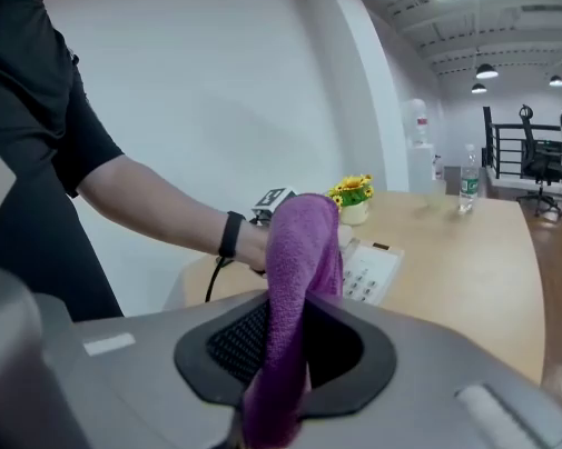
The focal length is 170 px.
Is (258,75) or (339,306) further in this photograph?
(258,75)

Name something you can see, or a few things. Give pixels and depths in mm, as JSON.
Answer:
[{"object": "purple cloth", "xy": [296, 296], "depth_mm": 96}]

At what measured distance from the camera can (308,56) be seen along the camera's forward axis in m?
0.807

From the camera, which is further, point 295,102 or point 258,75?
point 295,102

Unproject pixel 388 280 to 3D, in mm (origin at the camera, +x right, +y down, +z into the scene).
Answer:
(209, 114, 289)

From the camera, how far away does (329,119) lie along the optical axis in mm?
1007

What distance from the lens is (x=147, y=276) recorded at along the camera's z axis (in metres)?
0.611

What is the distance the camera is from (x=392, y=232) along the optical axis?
485mm

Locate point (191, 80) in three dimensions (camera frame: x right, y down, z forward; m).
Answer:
(-0.401, -0.619, 0.542)

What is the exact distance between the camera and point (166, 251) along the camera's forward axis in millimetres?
647

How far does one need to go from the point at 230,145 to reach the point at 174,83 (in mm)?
376

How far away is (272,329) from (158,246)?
2.411 ft

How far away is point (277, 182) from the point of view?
88.4cm

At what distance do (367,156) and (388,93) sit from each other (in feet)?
1.933

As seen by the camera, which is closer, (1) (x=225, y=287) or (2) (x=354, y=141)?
(1) (x=225, y=287)

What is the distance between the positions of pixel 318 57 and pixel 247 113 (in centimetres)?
78.4

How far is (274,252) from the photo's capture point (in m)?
0.104

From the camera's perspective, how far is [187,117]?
58.2cm
